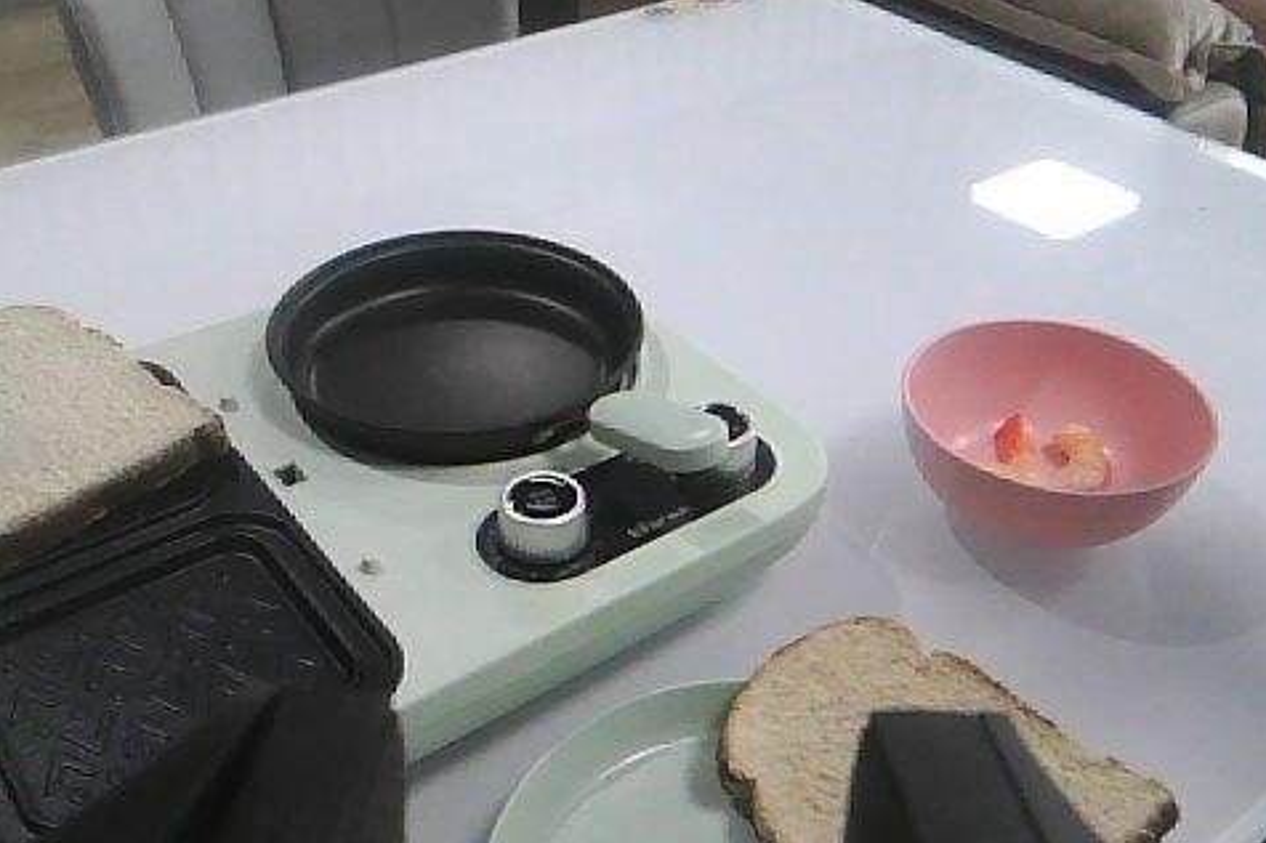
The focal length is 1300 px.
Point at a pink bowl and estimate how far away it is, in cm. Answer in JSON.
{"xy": [1051, 373], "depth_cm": 64.0}
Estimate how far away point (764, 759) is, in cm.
46.4
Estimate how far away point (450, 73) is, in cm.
100.5
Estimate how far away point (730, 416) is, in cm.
53.4
